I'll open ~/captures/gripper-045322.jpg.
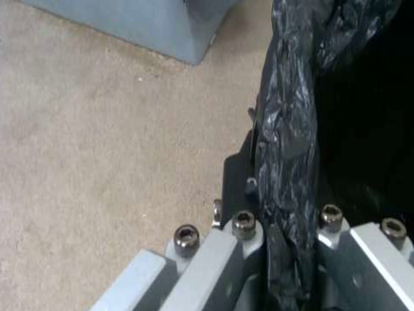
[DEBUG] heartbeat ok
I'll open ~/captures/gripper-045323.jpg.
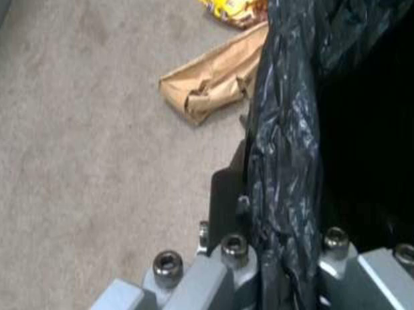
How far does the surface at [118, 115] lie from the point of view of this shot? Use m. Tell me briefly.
Roughly 0.552 meters from the viewpoint.

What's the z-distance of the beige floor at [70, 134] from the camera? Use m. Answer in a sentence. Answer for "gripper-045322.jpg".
The depth is 0.525 meters.

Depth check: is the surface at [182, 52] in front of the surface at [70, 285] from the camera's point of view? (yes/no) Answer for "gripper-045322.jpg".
No

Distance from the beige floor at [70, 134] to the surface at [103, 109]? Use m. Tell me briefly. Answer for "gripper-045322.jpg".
~0.066 meters

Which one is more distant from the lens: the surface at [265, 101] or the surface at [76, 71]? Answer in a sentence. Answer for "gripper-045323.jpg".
The surface at [76, 71] is more distant.

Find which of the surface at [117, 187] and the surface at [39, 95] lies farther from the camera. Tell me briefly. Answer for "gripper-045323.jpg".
the surface at [39, 95]

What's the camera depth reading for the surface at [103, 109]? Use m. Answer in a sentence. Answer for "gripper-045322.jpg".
Its depth is about 0.539 meters.

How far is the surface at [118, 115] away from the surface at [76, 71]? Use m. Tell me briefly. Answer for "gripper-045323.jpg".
About 0.128 meters, straight-line.

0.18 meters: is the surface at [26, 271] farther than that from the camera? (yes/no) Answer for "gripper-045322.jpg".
Yes

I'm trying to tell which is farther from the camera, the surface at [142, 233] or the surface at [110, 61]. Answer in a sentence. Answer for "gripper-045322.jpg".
I think the surface at [110, 61].

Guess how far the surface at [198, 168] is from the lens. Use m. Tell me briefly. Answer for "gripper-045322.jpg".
Looks like 0.460 meters.

